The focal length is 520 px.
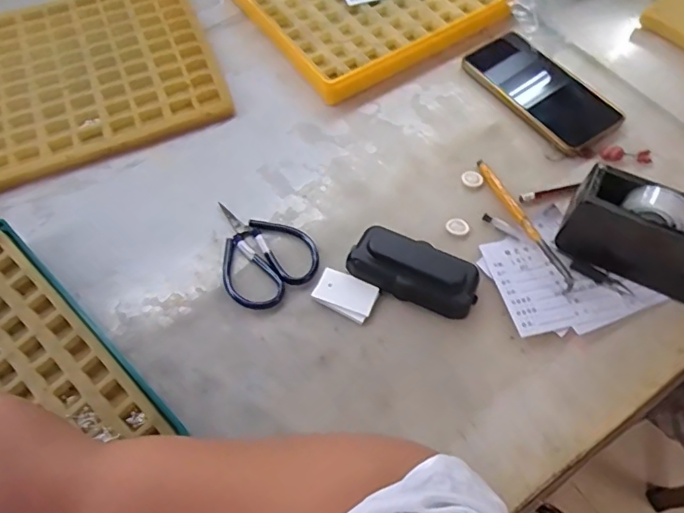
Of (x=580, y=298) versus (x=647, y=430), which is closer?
(x=580, y=298)

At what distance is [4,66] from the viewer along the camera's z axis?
570 mm

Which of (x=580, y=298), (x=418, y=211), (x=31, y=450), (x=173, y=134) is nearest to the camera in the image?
(x=31, y=450)

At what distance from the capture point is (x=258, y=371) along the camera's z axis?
0.417 m

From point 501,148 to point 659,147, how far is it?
0.498ft

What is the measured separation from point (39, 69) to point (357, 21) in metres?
0.357

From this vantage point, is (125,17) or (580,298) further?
(125,17)

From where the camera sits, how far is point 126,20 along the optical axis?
60.6 centimetres

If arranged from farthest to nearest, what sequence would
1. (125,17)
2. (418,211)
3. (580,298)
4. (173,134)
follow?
(125,17) → (173,134) → (418,211) → (580,298)

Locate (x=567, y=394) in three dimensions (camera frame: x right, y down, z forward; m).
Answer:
(0.171, 0.104, 0.398)

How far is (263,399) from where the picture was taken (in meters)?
0.406

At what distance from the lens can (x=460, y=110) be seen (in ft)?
1.782

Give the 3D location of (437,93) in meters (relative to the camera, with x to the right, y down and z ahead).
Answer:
(0.101, -0.173, 0.556)

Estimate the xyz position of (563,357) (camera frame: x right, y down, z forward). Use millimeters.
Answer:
(175, 80, 413)

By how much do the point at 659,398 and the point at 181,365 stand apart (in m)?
0.375

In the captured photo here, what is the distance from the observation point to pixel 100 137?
1.741 feet

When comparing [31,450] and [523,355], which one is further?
[523,355]

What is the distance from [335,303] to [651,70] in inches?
18.03

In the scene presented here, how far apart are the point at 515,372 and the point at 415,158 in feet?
0.730

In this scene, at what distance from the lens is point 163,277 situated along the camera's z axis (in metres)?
0.457

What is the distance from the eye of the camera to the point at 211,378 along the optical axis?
0.417 m

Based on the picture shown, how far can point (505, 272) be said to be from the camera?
1.474 ft

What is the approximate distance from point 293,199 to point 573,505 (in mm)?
1032
